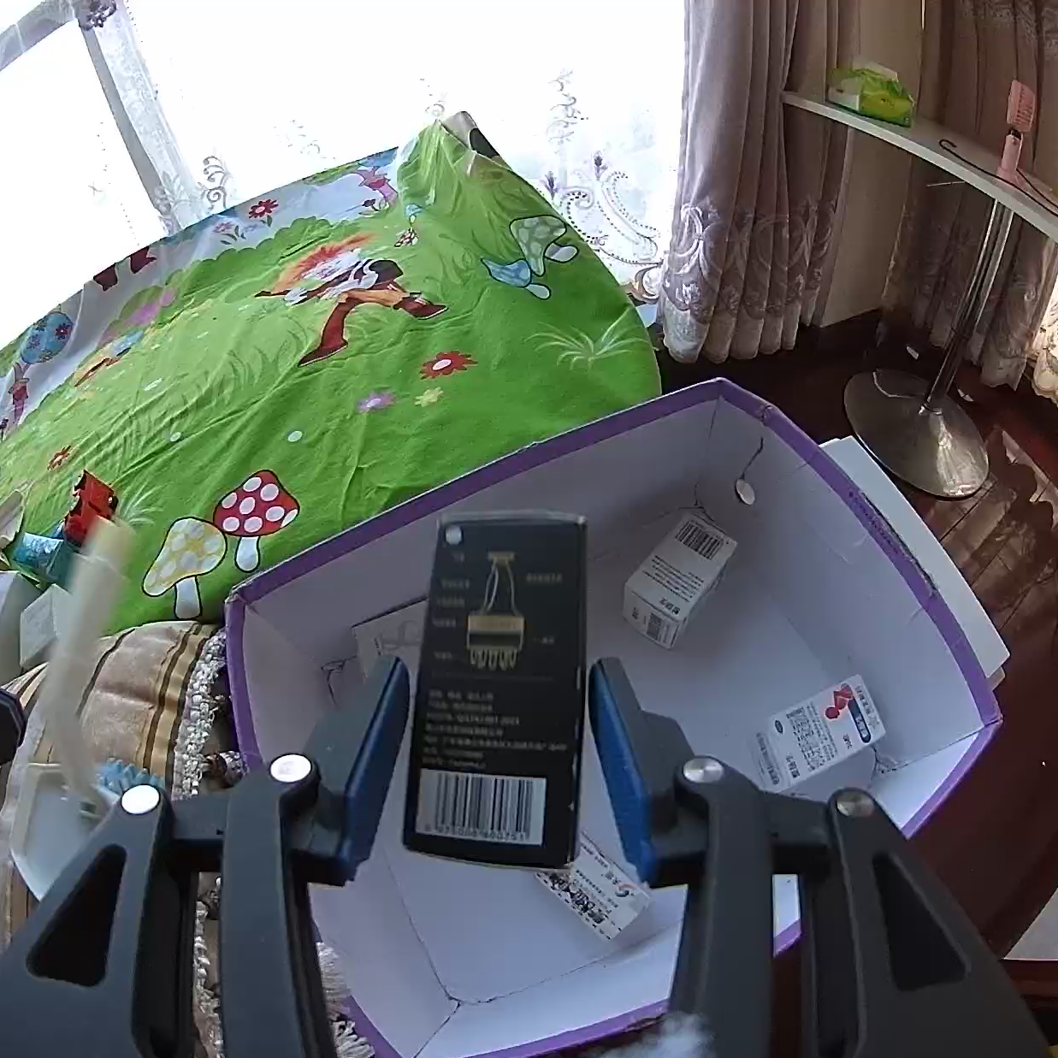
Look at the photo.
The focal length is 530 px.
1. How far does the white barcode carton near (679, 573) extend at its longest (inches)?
3.1 inches.
